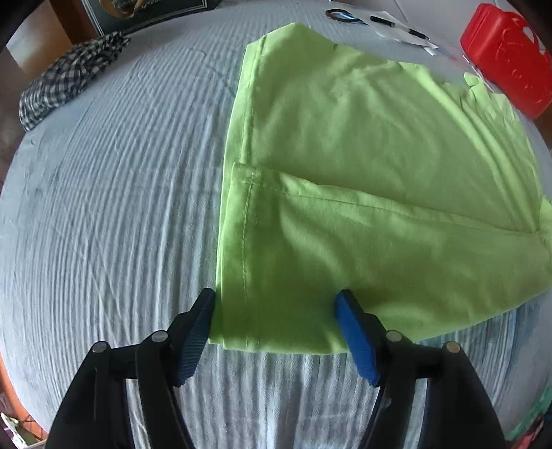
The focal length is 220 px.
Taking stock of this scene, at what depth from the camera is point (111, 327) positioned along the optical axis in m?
0.116

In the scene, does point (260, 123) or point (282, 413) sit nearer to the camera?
point (282, 413)

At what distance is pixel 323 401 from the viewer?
0.102 metres

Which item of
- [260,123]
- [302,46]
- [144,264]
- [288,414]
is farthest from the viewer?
[302,46]

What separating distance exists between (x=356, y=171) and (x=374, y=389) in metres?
0.152

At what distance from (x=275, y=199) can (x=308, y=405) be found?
131 mm

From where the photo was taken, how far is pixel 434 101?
18.4 cm

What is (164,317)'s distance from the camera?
0.119 m

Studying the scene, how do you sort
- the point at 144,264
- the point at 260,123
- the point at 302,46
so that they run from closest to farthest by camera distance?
the point at 144,264, the point at 260,123, the point at 302,46

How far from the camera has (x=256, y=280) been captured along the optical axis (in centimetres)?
11.6

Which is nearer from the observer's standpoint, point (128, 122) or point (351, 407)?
point (351, 407)

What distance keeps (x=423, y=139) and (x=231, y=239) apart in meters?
0.189

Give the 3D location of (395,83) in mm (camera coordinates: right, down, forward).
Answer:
(135, -162, 186)

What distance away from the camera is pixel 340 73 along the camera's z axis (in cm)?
18.3

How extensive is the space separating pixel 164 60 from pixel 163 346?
1.046 ft

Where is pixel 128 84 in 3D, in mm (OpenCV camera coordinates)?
(-188, -183, 193)

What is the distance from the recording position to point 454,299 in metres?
0.113

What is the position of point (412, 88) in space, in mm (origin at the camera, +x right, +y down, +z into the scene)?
(161, -164, 187)

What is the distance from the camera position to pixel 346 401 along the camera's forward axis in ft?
0.334

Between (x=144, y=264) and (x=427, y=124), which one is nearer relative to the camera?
(x=144, y=264)

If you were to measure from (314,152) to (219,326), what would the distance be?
12.8cm

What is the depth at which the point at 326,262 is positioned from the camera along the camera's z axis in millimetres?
121

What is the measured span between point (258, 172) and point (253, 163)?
0.012 meters
